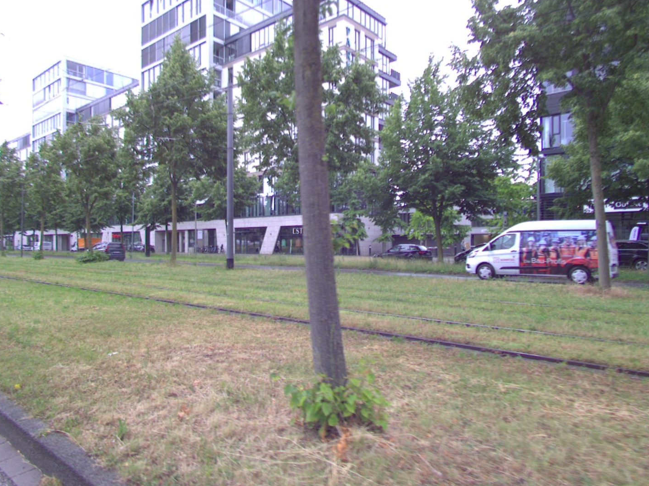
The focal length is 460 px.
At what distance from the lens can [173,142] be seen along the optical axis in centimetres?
2472

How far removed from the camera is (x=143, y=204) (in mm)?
47917

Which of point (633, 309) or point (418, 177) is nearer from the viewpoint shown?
point (633, 309)

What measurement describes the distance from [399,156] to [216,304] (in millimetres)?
18600

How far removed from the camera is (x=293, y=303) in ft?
31.5

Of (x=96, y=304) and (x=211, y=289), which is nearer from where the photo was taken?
(x=96, y=304)

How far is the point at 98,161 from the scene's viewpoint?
31.8m

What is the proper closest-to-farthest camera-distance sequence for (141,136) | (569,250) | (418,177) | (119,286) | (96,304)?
(96,304) < (119,286) < (569,250) < (141,136) < (418,177)

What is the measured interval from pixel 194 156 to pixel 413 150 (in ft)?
40.3

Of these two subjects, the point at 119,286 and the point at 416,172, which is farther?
the point at 416,172

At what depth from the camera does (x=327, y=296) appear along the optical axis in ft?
36.0

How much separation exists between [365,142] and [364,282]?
6.58 m

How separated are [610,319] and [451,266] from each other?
15.8 m

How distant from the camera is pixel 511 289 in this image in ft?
41.1

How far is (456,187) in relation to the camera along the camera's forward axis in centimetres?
2700

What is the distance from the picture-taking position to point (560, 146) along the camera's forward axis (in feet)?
72.5

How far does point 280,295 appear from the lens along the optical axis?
11.2 metres

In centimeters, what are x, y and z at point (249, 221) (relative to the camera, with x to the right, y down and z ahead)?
(-957, -274, 5771)

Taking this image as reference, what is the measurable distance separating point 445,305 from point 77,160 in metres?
28.2

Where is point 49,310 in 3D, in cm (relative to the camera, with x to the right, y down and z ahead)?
(-538, 129, 873)

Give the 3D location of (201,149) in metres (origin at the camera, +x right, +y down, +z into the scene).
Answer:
(-6.39, -4.72, 23.25)

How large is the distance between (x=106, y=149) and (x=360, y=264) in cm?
1807

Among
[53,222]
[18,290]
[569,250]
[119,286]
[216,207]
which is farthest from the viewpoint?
[53,222]
